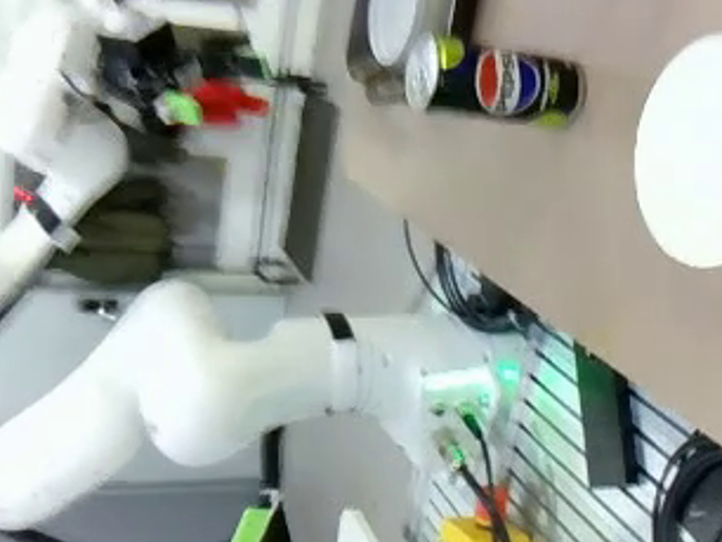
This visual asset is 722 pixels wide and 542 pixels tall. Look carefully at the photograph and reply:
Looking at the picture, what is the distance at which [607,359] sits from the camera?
53.8cm

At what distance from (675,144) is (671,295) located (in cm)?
10.9

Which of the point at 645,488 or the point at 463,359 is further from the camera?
the point at 463,359

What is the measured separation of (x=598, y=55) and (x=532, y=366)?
422 mm

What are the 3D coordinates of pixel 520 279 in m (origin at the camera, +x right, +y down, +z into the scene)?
(0.122, 0.006, 0.652)

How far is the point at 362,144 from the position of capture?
100.6cm

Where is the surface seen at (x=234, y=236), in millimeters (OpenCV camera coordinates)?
(-624, -166, 4185)

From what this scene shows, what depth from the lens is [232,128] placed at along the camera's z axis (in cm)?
401.0

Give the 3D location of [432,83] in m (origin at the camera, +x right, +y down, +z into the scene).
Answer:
(0.044, -0.120, 0.538)

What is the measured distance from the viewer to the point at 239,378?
87.5 cm

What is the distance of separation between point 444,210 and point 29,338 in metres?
3.732

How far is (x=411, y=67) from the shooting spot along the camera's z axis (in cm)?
56.1

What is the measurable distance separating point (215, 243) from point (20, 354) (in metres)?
1.145

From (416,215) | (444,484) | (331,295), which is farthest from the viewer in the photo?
(331,295)

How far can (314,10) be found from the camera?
12.678 ft

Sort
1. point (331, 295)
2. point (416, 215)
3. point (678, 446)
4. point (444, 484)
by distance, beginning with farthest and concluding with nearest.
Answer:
point (331, 295) → point (444, 484) → point (416, 215) → point (678, 446)

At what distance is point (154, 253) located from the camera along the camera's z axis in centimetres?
396.4

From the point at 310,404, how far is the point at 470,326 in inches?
7.75

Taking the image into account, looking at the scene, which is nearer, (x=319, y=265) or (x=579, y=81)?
(x=579, y=81)

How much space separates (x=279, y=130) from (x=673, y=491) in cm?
359.5

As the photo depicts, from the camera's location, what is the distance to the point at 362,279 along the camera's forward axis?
3453mm

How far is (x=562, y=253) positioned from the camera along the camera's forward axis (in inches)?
23.40
